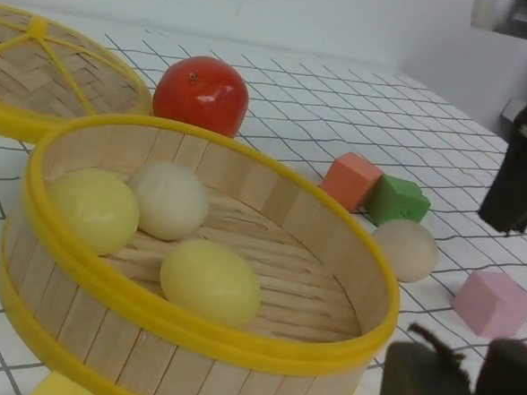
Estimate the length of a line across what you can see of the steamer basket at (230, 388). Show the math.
Actual size ≈ 20.1 cm
Edge pixels: (26, 172), (353, 390)
Size in the image = √((353 - 26)² + (390 - 172)²) = 393 px
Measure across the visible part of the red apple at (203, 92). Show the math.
Actual size ≈ 7.3 cm
Edge pixels: (160, 80), (247, 104)
Size in the image = √((247 - 160)² + (104 - 80)²) = 90 px
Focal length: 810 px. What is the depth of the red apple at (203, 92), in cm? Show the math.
Depth = focal length · actual size / size in the image = 810 · 7.3 / 90 = 65.7 cm
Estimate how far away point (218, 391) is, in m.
0.37
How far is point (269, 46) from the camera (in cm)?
101.3
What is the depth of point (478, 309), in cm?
58.2
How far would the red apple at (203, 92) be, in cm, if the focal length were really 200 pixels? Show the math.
Depth = focal length · actual size / size in the image = 200 · 7.3 / 90 = 16.2 cm
